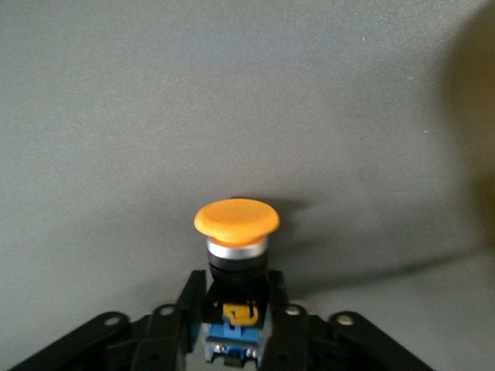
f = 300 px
What is the longest measurement of the yellow button @ (x=236, y=222)? No need to be exact. My estimate is 4 centimeters.
Distance of the yellow button @ (x=236, y=222) from the lens? No need to be exact. Approximately 13 centimeters.
